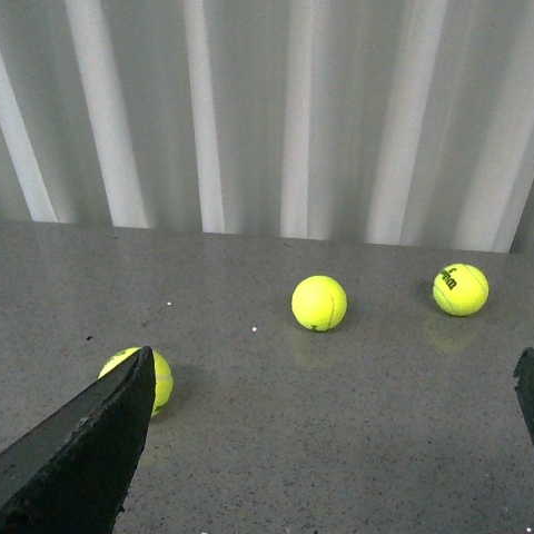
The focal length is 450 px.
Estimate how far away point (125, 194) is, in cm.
74.7
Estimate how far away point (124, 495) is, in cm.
8.7
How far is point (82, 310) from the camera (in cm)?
56.2
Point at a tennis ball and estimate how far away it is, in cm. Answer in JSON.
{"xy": [318, 295], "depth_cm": 52.3}
